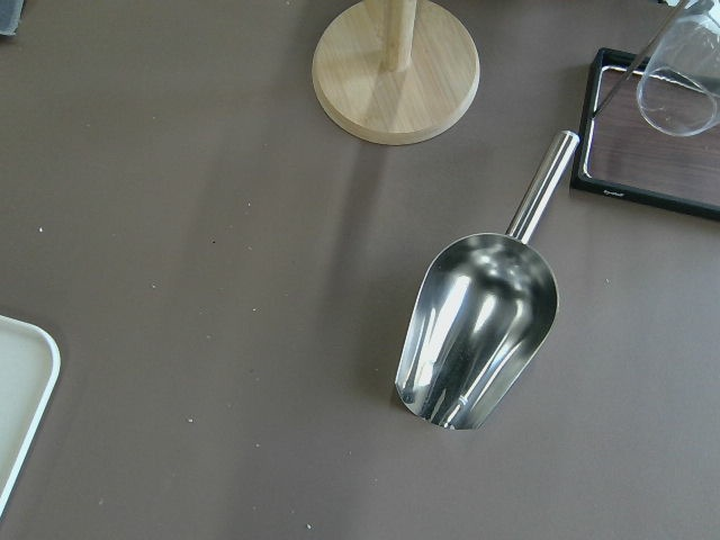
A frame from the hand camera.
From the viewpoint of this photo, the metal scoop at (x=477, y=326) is 38.6 cm away.
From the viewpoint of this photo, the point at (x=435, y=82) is 45.9 cm away.
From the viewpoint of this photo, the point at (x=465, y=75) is 46.1 cm away.
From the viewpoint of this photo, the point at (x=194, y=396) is 40.0 cm away.
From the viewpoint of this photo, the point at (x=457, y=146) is 45.5 cm away.
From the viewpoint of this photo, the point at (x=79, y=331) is 41.6 cm away.
